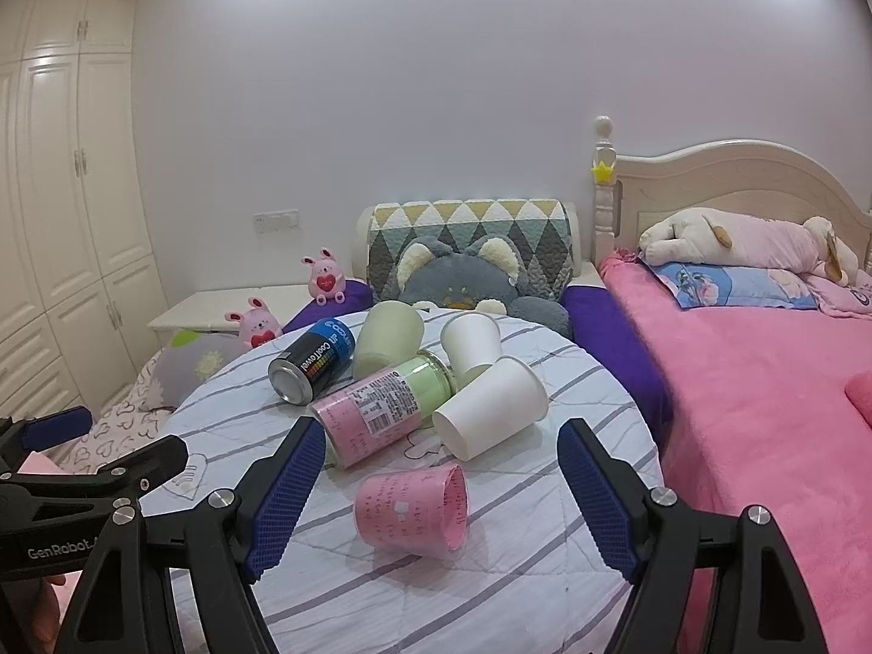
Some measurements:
As the camera sees it, on which side, right or left, is the plush dog at (x=749, y=240) free to be touched without a sideways swipe also catching the pale green cup at (x=386, y=342)?
[A] right
[B] left
Answer: [A] right
Ranked by vertical place in the image, with rank 1 nearest the top edge, which of the black-and-blue can at (x=314, y=360) or the pink cup at (x=413, y=511) has the lower-numbered rank?
[A] the black-and-blue can
[B] the pink cup
Answer: [A] the black-and-blue can
Shifting the plush dog at (x=749, y=240) which way, right or left in the camera view, would widen the horizontal gap between it and the black-and-blue can at (x=314, y=360)?
[A] left
[B] right
Answer: [B] right
If someone viewed this photo upside down, would the black-and-blue can at (x=314, y=360) look higher than the plush dog at (x=749, y=240) to them?
[A] yes
[B] no
Answer: [A] yes
